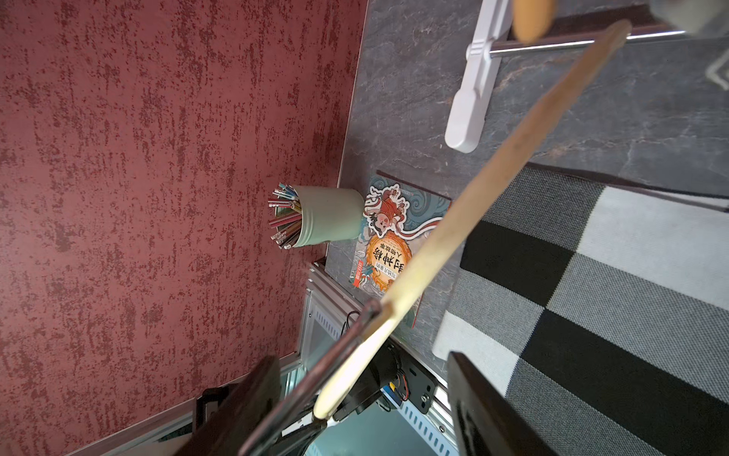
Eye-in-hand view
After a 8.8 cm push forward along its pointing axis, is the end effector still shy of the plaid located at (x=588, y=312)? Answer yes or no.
Yes.
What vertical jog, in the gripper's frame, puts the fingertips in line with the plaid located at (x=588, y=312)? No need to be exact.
Down: 13 cm.
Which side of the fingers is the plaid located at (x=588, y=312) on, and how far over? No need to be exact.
Right: 26 cm.
